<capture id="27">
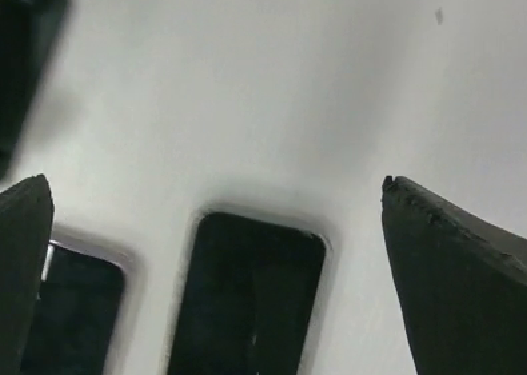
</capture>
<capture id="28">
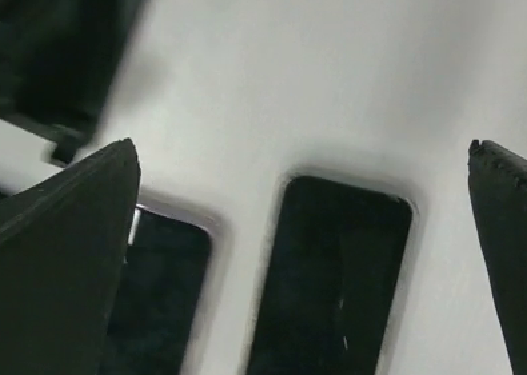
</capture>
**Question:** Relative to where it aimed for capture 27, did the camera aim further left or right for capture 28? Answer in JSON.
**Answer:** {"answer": "left"}

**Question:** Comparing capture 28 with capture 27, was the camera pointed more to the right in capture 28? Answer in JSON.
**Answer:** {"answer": "no"}

